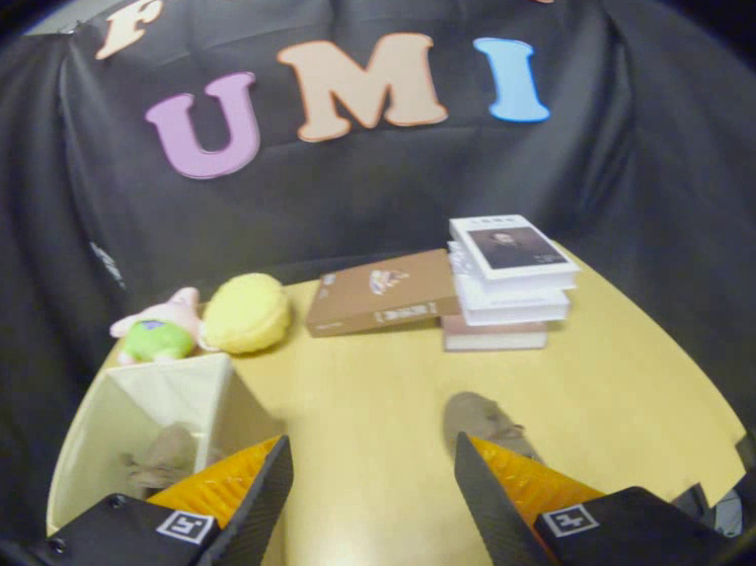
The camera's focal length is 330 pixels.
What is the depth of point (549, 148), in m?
0.72
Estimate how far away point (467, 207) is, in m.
0.85
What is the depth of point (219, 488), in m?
0.09
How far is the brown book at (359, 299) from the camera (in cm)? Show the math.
Physical size: about 26.4 cm
Opposite edges: (309, 310), (452, 280)
Size in pixels = sqrt((452 - 309)^2 + (310 - 280)^2) = 146 px
Depth = focal length * physical size / size in pixels = 330 * 26.4 / 146 = 59.7 cm
